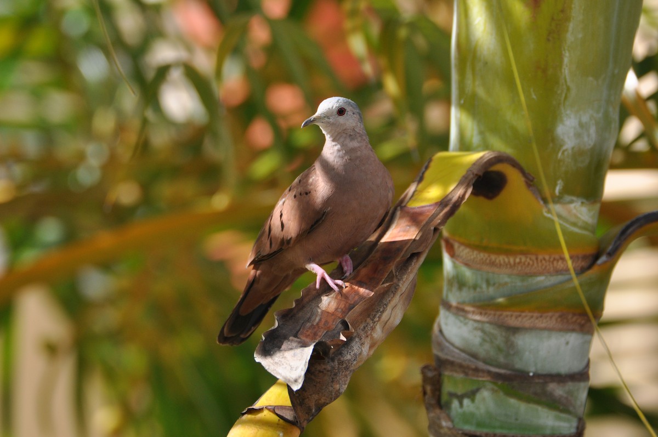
[request] How much distance lies between the dried brown leaf sheath at pixel (366, 298) and the ruddy ground dove at pixel (316, 217), point to point?
A: 21.9 cm
B: 14.5 cm
[reply] B
[request] need width of the ruddy ground dove at pixel (316, 217)
A: 11.8 cm
B: 5.9 cm
[reply] B
[request] Please report the distance between the lens and the ruddy ground dove at pixel (316, 217).
A: 67.0 cm
B: 96.9 cm
[reply] A
